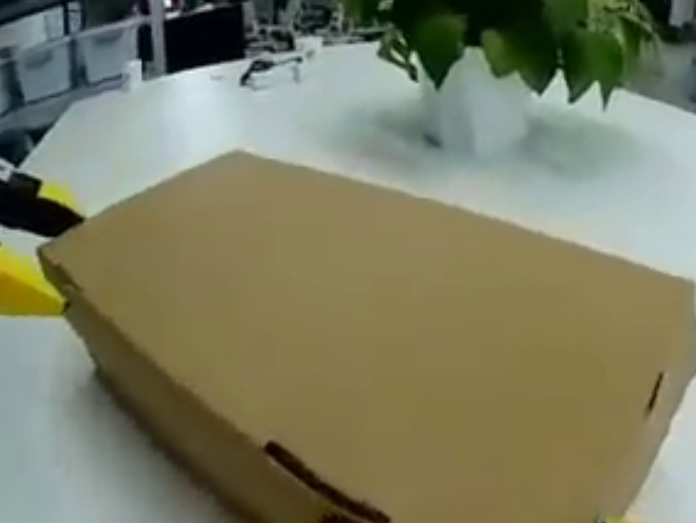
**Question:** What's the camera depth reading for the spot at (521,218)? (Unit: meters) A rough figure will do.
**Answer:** 0.43

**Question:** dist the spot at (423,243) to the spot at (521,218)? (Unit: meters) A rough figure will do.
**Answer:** 0.26

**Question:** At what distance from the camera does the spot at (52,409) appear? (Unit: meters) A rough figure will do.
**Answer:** 0.28

